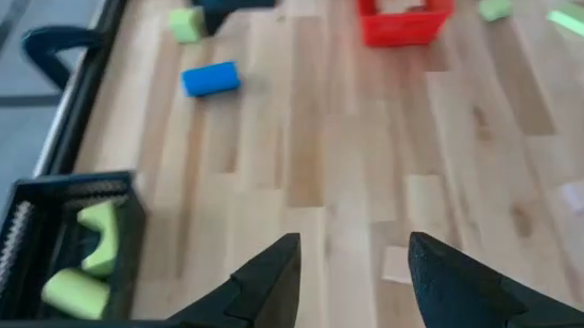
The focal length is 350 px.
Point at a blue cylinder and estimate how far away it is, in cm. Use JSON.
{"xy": [212, 79], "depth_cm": 41.0}
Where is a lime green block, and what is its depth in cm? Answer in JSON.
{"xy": [571, 16], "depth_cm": 45.5}
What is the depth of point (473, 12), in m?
0.482
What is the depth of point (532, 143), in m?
0.383
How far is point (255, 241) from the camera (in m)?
0.343
